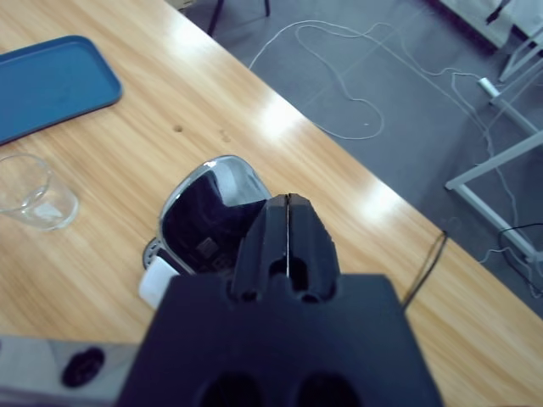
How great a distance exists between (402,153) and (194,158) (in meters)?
1.601

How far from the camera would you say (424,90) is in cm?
199.9

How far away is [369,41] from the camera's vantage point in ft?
6.698

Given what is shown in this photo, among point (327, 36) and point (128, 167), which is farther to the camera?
point (327, 36)

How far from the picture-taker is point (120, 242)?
0.349 metres

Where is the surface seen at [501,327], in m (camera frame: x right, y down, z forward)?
(0.419, 0.211, 0.461)

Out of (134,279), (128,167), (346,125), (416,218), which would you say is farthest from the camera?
(346,125)

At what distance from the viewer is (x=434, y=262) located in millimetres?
472

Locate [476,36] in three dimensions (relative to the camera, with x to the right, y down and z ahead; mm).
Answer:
(2110, -1907, 2597)

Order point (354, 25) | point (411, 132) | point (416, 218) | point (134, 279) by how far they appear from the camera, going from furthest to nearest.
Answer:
point (354, 25), point (411, 132), point (416, 218), point (134, 279)

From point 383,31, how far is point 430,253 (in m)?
2.441

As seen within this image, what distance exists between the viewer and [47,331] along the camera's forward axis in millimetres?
291

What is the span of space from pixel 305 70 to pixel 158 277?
1.874 m

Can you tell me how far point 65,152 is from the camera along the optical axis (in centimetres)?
37.3

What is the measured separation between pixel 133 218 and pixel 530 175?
8.992 feet

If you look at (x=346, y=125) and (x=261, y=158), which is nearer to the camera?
(x=261, y=158)

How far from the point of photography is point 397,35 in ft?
7.202

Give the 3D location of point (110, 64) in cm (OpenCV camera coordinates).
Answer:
(-30.4, -27.3, 45.0)

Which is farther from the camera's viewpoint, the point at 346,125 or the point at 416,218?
the point at 346,125

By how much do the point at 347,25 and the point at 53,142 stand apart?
238.6 cm

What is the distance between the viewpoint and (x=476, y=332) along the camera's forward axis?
17.43 inches

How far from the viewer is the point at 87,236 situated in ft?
1.117

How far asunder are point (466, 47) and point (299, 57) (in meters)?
1.993
